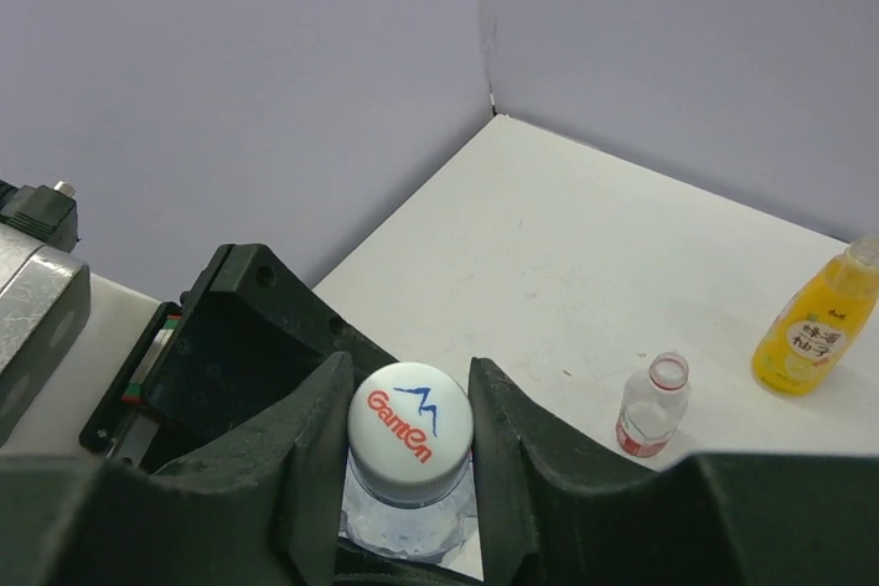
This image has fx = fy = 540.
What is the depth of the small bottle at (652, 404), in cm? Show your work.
Actual size ≈ 5.7 cm
Opposite edges: (623, 398), (685, 411)
Size in the image = sqrt((685 - 623)^2 + (411 - 398)^2) = 63 px
Distance from the camera = focal length * actual size / size in the image = 540 * 5.7 / 63 = 48.9 cm
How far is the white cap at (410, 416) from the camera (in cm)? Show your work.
Actual size ≈ 3.5 cm
Opposite edges: (410, 362), (410, 507)
Size in the image = 507 - 362 = 145 px
Distance from the camera = focal length * actual size / size in the image = 540 * 3.5 / 145 = 13.0 cm
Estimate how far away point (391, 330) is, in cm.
76.6
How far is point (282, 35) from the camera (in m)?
0.630
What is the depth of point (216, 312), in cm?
17.4
